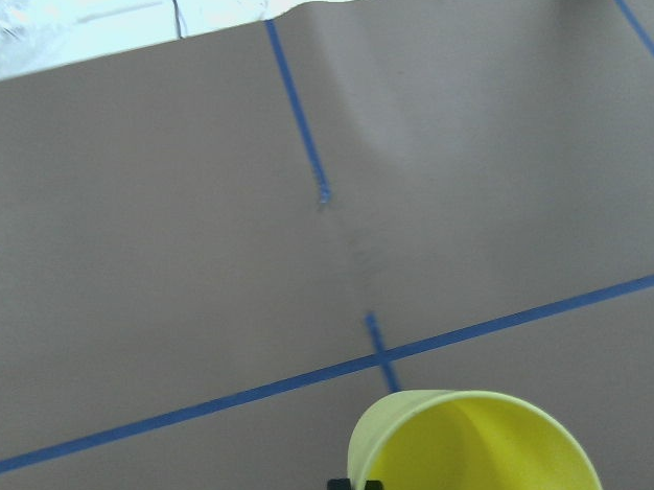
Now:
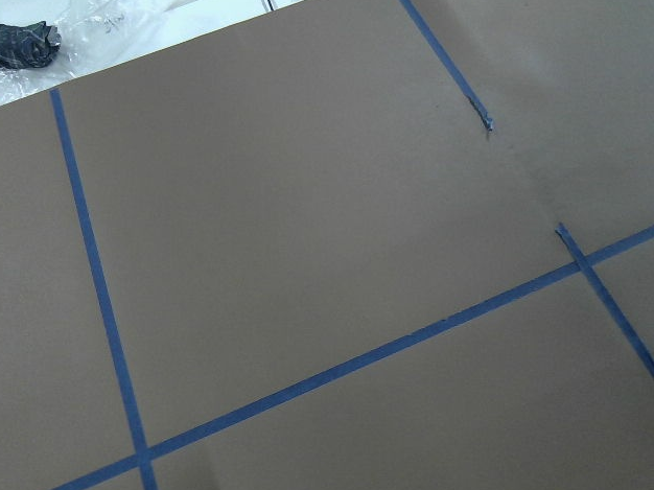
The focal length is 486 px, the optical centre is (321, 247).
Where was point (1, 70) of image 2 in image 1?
out of view
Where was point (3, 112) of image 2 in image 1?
out of view
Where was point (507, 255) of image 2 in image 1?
[407, 307]
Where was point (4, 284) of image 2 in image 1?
out of view
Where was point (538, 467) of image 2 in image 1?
out of view
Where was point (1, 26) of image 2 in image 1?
out of view
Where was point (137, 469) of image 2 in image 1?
out of view
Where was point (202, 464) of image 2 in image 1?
out of view
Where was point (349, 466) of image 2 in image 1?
out of view
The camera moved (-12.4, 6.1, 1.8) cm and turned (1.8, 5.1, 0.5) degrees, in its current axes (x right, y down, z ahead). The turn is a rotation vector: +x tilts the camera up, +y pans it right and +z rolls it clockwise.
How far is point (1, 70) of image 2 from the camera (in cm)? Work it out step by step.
Match in image 1: out of view, so can't triangulate
Depth ~ 62.8 cm
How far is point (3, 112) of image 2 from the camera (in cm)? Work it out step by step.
Match in image 1: out of view, so can't triangulate
Depth ~ 50.6 cm
